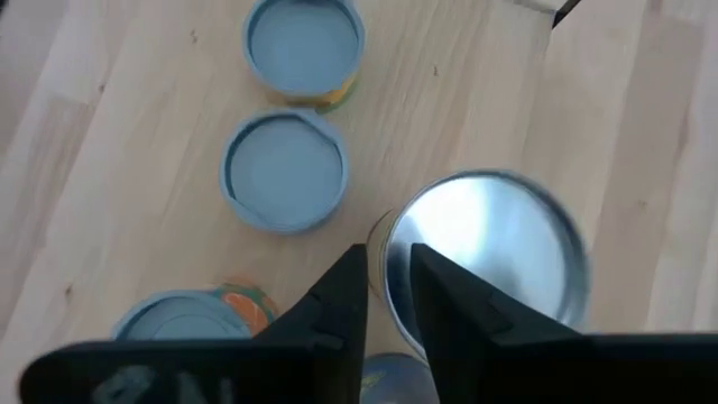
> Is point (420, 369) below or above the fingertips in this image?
below
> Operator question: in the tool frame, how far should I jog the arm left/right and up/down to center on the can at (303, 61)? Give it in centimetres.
4.3 centimetres left, 5.8 centimetres up
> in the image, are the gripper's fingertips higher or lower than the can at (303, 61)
lower
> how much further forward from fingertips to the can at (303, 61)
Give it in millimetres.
about 113 millimetres
